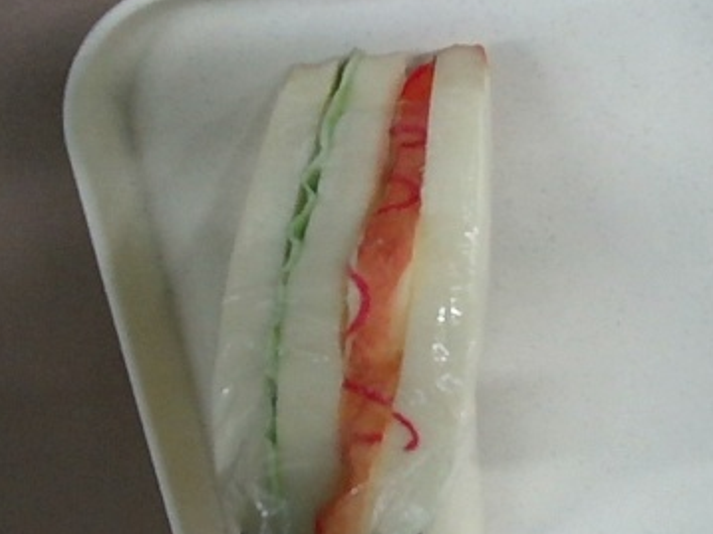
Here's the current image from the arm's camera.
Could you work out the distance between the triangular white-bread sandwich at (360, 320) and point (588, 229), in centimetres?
Roughly 9.7 cm
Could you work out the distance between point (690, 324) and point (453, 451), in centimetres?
Roughly 11.5 cm
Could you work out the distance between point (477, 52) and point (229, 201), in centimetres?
Roughly 7.4 cm
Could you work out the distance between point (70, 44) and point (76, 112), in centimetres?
Roughly 1.6 cm
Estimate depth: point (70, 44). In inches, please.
Roughly 7.5 in
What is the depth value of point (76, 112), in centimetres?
Roughly 19.0 cm
